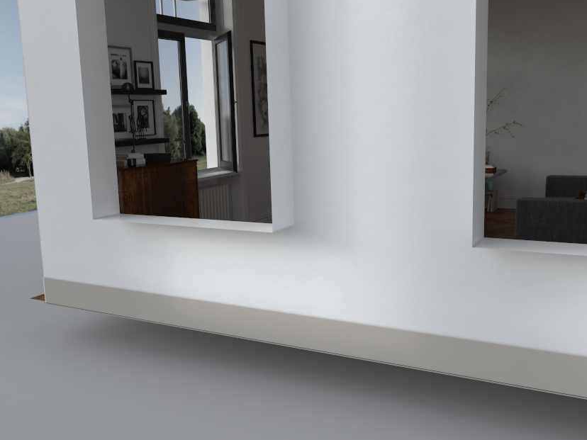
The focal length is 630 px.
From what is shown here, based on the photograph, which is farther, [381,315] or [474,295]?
[381,315]

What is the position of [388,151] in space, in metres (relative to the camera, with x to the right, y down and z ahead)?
(0.59, -0.43, 3.96)

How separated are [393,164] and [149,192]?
110 inches

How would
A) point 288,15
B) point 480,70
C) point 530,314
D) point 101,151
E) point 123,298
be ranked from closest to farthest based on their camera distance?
point 480,70
point 530,314
point 288,15
point 101,151
point 123,298

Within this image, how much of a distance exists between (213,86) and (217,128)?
575 mm

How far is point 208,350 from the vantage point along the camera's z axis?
18.2ft

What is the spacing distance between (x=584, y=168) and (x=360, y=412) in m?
7.02

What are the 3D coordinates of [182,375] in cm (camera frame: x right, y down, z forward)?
(-89, 125, 504)

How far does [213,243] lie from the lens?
186 inches

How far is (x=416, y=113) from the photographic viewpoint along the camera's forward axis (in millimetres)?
3840

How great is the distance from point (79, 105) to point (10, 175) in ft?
15.4

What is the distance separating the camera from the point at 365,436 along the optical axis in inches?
159

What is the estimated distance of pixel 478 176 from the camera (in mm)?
3568

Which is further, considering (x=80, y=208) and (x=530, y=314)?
(x=80, y=208)

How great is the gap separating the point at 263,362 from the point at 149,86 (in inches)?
132

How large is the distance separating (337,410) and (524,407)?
1.27 metres

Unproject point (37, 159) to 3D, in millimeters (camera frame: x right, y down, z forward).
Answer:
(-2273, -542, 5513)

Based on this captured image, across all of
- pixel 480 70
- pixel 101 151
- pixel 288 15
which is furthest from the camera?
pixel 101 151

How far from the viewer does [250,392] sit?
15.4ft

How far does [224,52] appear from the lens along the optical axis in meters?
7.88

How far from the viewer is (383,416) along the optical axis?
4.29m

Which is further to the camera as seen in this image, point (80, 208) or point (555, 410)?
point (80, 208)

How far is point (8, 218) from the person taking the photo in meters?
13.5
